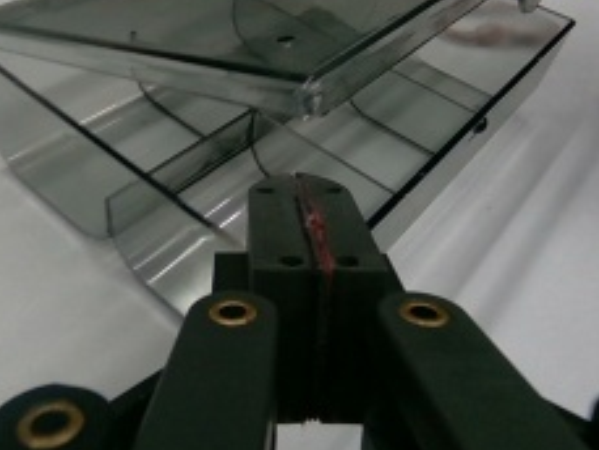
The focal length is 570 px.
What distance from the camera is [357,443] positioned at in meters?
0.14

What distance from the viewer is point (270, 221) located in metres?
0.09

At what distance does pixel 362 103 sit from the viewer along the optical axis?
9.45 inches

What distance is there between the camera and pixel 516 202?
216 mm

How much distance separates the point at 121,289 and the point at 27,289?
0.085 ft

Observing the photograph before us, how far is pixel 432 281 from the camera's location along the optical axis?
0.18 m

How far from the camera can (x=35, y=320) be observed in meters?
0.15

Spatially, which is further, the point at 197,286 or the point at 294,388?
the point at 197,286

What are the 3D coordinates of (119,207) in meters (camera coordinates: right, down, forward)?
(-0.047, -0.004, 0.144)

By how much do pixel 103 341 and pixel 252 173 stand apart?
7.9 cm

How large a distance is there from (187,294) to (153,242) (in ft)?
0.06

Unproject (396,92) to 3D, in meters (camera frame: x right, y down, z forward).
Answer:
(0.041, -0.058, 0.250)

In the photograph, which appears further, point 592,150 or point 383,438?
point 592,150

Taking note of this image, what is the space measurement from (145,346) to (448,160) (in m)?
0.10

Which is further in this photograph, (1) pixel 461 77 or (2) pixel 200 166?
(1) pixel 461 77

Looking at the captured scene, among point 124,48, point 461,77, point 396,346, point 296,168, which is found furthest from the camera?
point 461,77

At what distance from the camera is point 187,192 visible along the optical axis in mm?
186

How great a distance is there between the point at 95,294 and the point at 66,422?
106mm

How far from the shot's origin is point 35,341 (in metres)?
0.14

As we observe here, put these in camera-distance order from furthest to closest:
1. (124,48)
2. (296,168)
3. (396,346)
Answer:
(296,168), (124,48), (396,346)

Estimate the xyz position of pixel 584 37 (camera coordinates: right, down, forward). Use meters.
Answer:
(0.155, -0.103, 0.322)

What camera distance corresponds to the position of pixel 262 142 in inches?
8.28

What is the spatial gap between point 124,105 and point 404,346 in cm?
17.3
